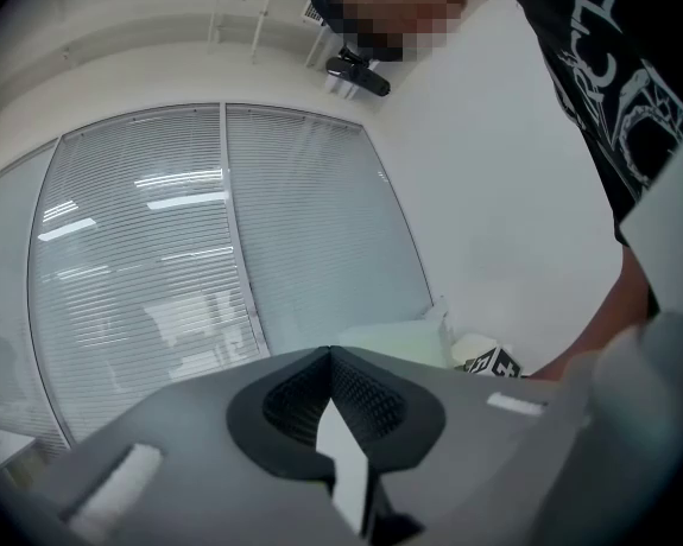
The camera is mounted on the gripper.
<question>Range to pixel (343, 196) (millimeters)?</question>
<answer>~976 mm</answer>
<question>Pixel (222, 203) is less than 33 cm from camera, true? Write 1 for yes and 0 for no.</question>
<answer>0</answer>
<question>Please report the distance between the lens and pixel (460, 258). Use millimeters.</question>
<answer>~1066 mm</answer>
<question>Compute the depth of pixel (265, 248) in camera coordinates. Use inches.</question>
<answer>~28.0 in</answer>
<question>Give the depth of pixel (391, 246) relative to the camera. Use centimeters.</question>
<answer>~108.9 cm</answer>
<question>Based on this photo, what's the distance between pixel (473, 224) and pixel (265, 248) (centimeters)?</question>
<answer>~120.5 cm</answer>
